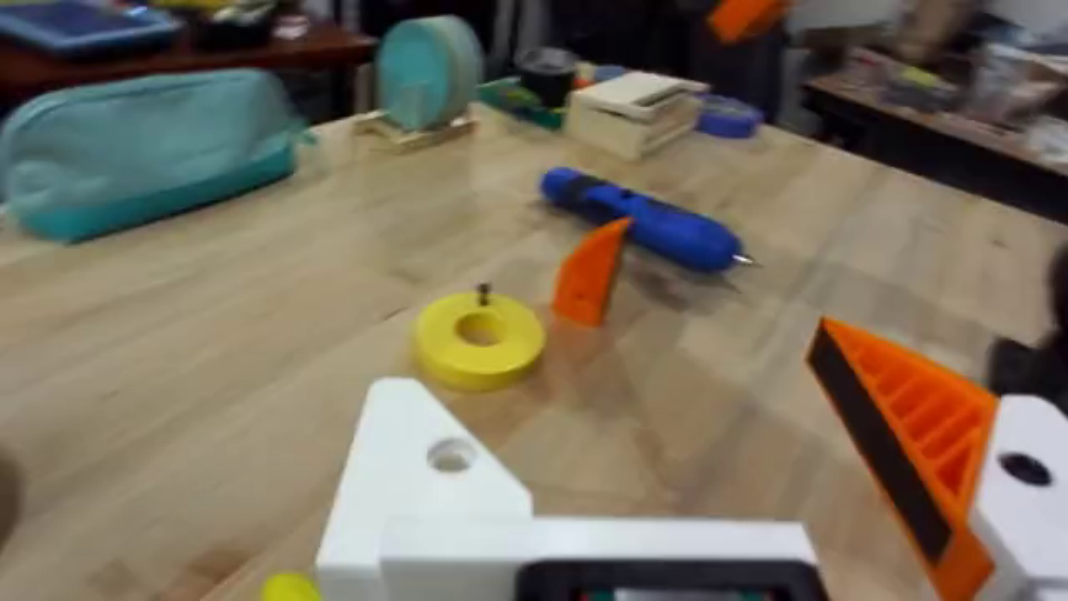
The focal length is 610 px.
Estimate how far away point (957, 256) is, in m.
0.663
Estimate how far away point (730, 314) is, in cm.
50.8
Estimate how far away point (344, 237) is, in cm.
52.2
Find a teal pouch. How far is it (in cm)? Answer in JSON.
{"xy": [151, 142], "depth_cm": 48.7}
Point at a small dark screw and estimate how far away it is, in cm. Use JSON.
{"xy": [484, 296], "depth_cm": 44.5}
